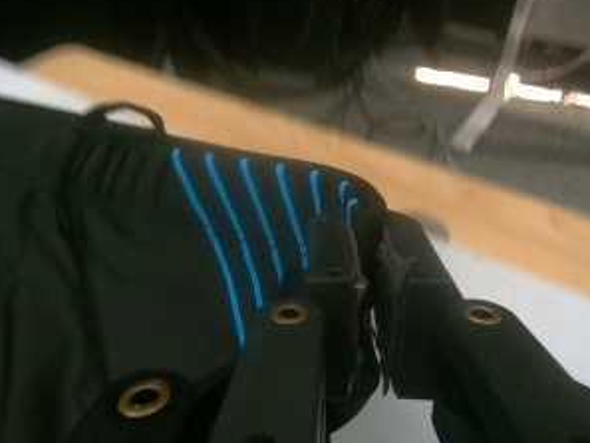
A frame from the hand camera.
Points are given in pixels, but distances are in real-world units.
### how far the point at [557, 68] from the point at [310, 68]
Approximately 0.97 m.

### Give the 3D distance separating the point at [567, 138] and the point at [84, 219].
It comes to 1.57 m.

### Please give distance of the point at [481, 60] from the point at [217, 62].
Looks like 1.07 m.

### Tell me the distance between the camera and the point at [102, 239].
Roughly 0.24 m.

